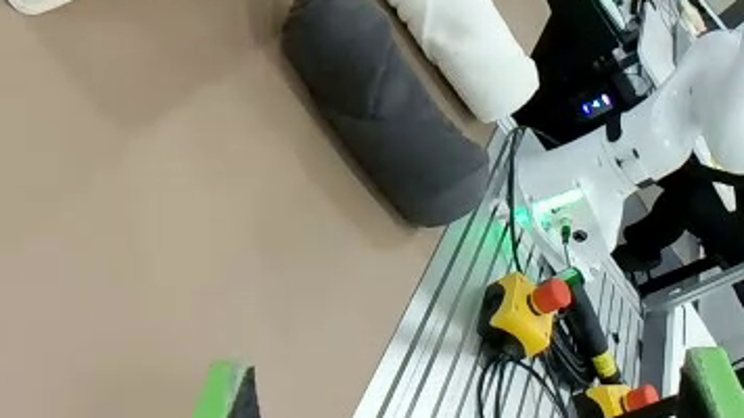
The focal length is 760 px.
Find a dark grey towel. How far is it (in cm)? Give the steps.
Position in the image: (429, 172)
Edge pixels: (338, 136), (418, 79)
Apparent size = sqrt((418 - 338)^2 + (136 - 79)^2) = 98 px
Physical size: about 7.5 cm
Distance = focal length * physical size / apparent size = 760 * 7.5 / 98 = 58.2 cm
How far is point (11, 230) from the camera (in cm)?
32.7
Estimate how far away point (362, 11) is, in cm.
54.8
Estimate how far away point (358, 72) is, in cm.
54.8
